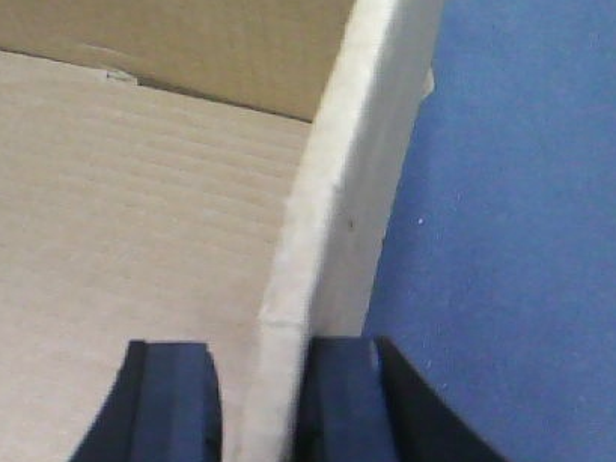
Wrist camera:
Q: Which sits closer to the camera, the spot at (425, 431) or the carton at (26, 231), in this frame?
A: The spot at (425, 431)
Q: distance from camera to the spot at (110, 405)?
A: Roughly 92 mm
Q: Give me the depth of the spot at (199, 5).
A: Roughly 284 mm
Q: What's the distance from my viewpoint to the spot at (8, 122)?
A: Roughly 335 mm
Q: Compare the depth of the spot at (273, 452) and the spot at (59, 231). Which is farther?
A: The spot at (59, 231)
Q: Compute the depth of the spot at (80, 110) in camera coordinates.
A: Roughly 337 mm
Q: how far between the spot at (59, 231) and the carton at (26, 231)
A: Roughly 15 mm
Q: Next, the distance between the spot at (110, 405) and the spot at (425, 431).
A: Roughly 38 mm
